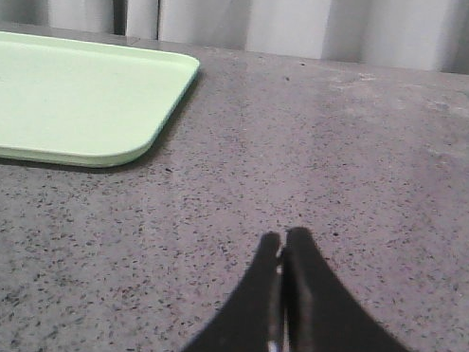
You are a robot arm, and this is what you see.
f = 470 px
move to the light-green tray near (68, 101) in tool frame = Left: 19 cm, then down: 4 cm, then forward: 29 cm.
